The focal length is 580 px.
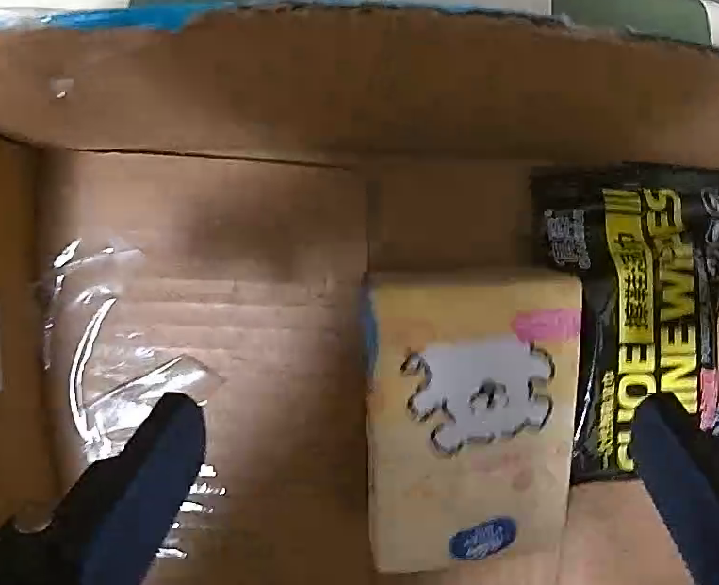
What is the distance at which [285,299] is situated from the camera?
0.194 m

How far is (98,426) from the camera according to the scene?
0.635 feet

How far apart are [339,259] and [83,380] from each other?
0.103 meters

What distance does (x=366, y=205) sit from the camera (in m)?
0.191

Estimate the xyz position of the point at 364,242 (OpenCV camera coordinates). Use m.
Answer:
(0.002, -0.017, 0.193)

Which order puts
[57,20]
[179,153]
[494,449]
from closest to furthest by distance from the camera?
[57,20] → [494,449] → [179,153]

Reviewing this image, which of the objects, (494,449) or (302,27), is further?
(494,449)

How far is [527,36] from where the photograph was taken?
8.8 centimetres

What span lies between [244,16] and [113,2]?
0.138m

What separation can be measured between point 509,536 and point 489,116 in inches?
5.04

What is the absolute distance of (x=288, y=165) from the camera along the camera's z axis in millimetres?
187

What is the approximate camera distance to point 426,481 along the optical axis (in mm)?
163

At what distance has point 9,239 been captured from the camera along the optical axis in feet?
0.536

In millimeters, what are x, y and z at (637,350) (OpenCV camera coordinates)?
(96, 22, 184)

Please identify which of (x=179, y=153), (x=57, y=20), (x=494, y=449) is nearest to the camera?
(x=57, y=20)

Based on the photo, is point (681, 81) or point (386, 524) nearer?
point (681, 81)

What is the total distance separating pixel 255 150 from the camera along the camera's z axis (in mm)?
177

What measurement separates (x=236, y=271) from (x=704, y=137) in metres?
0.155

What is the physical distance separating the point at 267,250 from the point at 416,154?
0.194 feet

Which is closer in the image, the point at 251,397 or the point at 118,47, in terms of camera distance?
the point at 118,47

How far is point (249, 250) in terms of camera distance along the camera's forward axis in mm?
190

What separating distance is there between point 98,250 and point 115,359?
1.50 inches

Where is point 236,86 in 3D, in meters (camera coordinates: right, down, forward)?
(-0.027, -0.043, 0.115)
